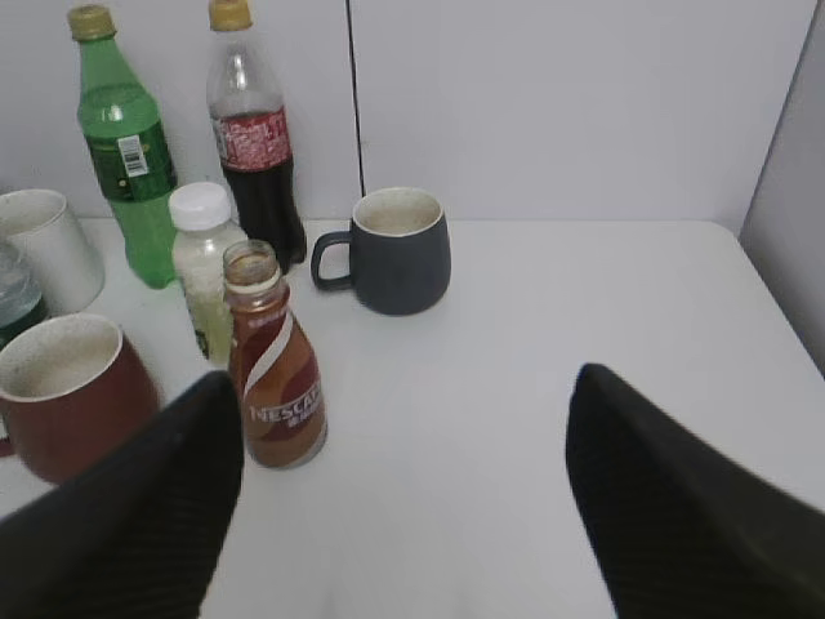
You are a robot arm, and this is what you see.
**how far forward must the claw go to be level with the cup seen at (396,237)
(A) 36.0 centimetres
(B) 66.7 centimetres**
(A)

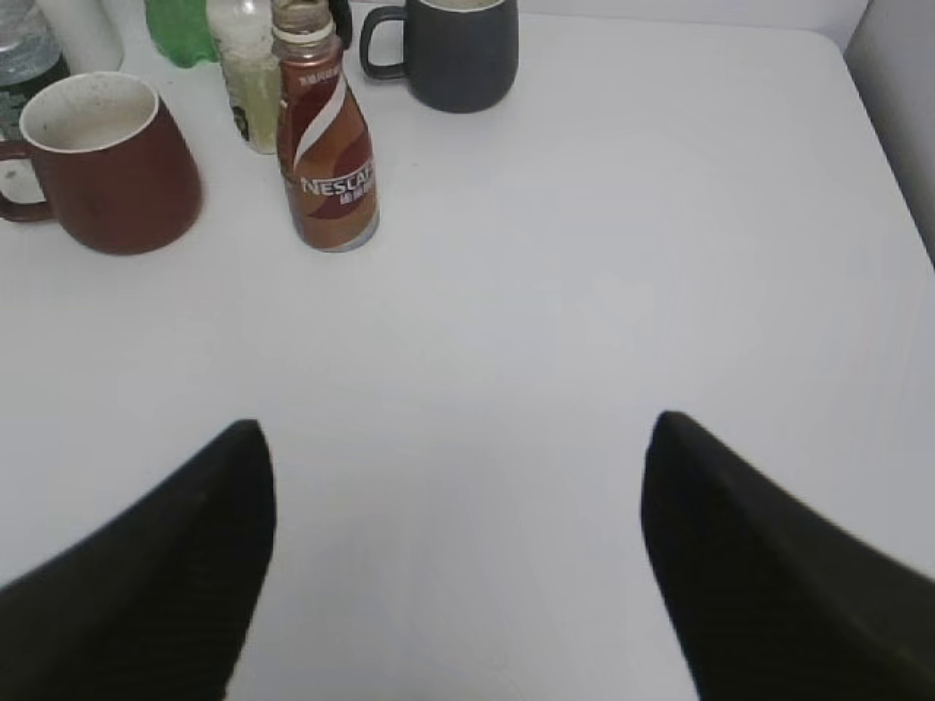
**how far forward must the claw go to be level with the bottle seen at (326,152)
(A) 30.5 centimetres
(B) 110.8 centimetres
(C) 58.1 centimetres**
(A)

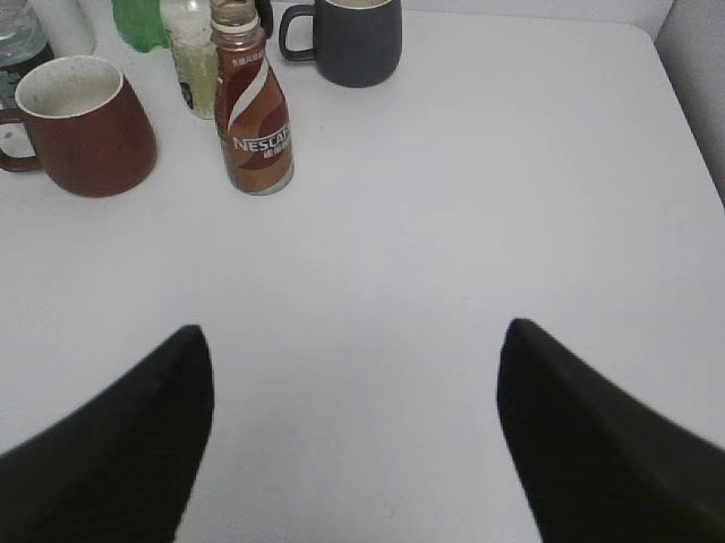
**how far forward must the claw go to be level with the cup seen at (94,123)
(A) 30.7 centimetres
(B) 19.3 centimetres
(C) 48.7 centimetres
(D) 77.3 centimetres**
(A)

